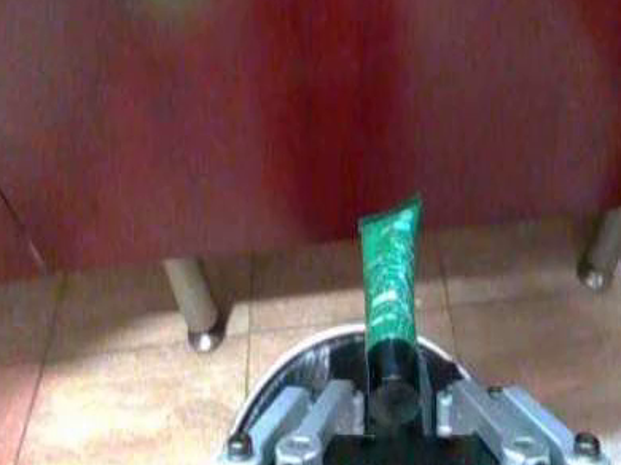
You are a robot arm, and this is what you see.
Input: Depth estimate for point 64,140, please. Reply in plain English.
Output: Point 64,140 appears at a camera distance of 50.5 cm.
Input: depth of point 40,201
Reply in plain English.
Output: Point 40,201 appears at a camera distance of 54.8 cm.
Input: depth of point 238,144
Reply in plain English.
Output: Measured from the camera, point 238,144 is 51.3 cm away.
